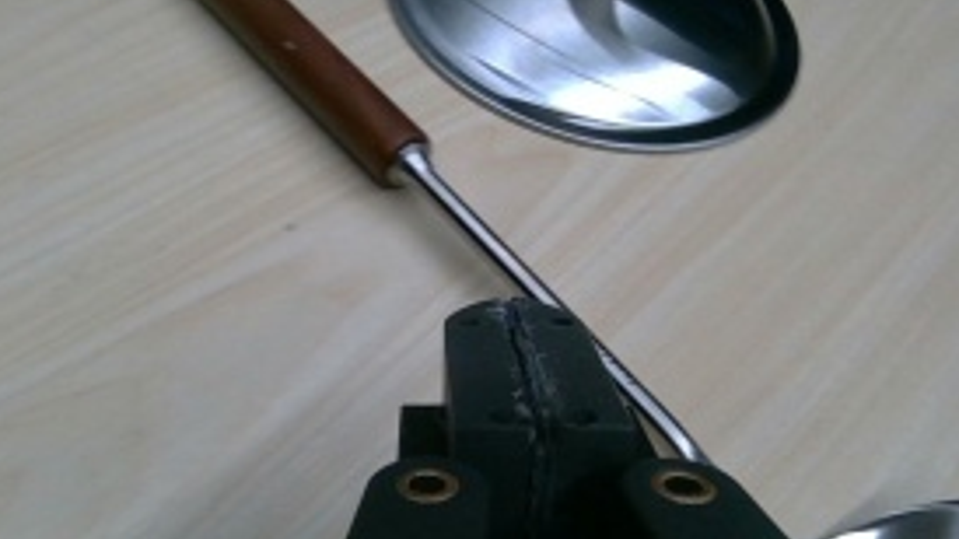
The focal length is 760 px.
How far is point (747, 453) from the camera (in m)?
0.184
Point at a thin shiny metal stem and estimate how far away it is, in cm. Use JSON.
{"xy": [411, 166], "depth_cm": 19.9}
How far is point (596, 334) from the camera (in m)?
0.196
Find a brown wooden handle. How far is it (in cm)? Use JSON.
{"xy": [330, 85], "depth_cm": 20.6}
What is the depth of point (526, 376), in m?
0.088
